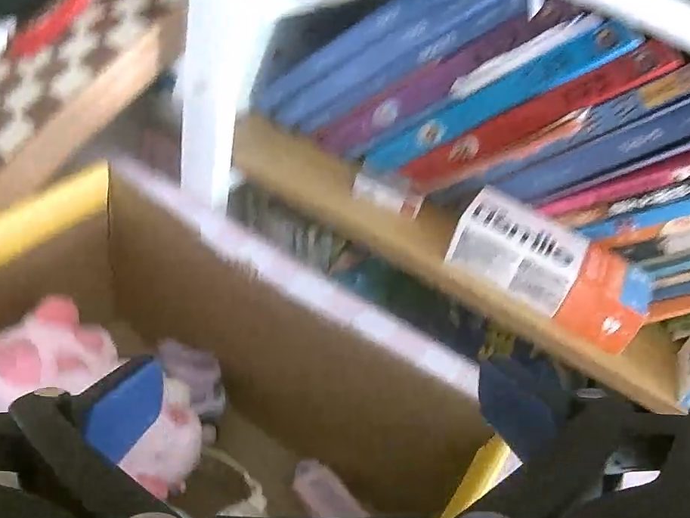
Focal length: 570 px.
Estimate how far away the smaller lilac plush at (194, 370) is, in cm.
29.5
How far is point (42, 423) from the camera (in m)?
0.077
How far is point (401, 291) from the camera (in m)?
0.478
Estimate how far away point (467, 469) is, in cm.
19.8
